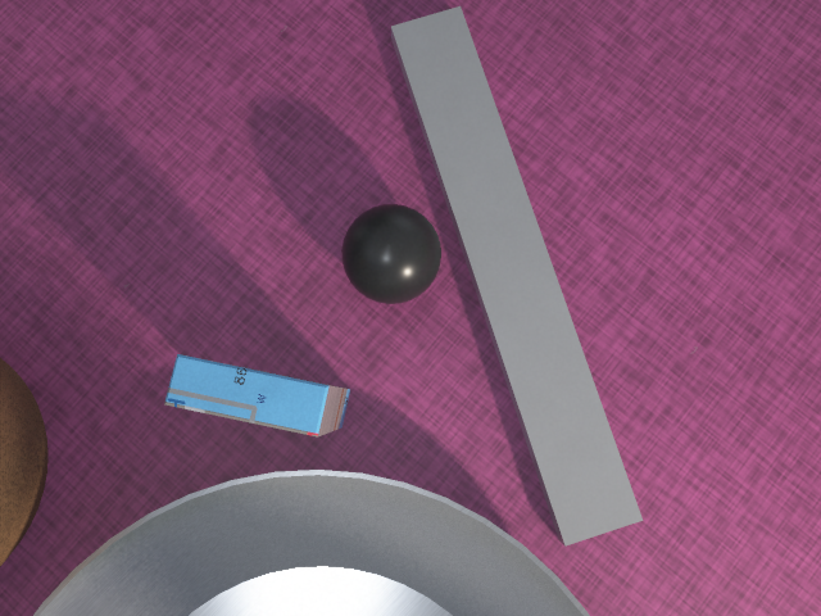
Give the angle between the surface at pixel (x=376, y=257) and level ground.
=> 22°
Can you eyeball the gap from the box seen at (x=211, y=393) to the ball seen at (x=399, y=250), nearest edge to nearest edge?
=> 4 centimeters
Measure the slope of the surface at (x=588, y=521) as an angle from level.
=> 0°
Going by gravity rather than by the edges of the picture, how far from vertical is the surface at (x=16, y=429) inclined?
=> 14°
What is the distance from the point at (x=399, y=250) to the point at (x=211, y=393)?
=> 8 centimeters
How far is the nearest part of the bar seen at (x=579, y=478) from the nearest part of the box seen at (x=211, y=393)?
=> 6 centimeters
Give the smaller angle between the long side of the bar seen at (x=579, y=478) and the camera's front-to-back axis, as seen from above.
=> 16°
